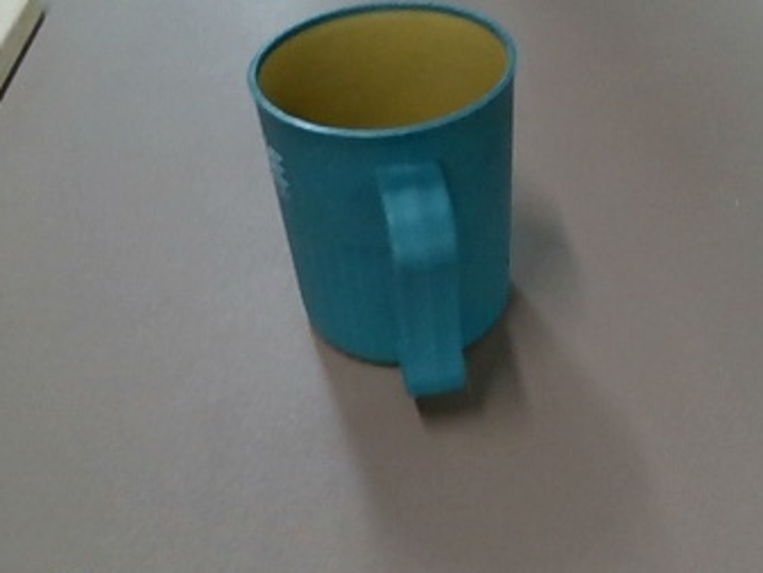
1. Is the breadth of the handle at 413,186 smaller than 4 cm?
Yes.
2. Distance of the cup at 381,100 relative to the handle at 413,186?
About 8.3 cm.
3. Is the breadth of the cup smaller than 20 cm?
Yes.
